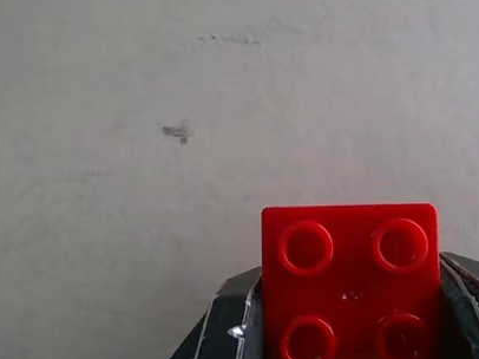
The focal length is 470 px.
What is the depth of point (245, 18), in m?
0.154
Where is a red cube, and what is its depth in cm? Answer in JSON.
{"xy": [350, 293], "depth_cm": 7.9}
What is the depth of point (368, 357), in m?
0.078
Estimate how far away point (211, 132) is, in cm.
14.1
